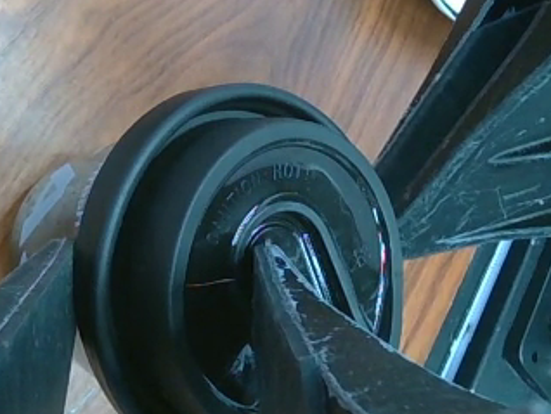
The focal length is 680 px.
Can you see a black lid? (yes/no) Yes
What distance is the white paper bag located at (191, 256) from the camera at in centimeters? No white paper bag in this image
